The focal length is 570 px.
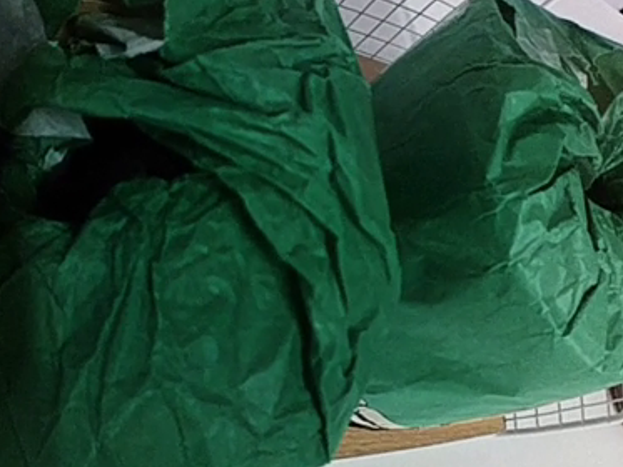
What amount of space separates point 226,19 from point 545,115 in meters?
0.076

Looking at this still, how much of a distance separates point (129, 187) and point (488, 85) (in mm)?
80

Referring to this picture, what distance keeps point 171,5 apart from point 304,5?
0.022m

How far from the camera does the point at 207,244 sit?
0.064 metres

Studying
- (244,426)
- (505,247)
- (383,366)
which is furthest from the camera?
(383,366)

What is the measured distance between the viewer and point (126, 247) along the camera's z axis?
0.062 m

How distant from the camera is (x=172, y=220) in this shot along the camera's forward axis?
2.52 inches

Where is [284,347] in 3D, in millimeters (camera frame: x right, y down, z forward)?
(-3, 13, 66)

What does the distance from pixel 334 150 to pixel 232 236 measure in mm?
18

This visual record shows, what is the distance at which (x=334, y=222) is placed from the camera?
0.069 meters

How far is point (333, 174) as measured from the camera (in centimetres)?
7.2

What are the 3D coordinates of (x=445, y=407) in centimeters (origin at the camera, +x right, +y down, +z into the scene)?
(3.6, 4.7, 14.5)

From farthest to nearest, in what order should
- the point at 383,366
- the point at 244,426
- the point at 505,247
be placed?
the point at 383,366
the point at 505,247
the point at 244,426

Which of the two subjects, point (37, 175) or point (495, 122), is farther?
point (495, 122)

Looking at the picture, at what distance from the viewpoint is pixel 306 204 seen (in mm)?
67

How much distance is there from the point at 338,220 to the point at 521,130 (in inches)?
2.39

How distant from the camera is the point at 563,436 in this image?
290 millimetres

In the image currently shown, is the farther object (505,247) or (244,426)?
(505,247)

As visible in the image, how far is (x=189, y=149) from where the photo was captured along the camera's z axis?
66mm

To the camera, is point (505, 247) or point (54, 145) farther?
point (505, 247)

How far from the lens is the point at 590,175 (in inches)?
5.16

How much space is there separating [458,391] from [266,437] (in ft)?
0.278

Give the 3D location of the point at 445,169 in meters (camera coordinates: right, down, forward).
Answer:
(0.028, -0.013, 0.116)
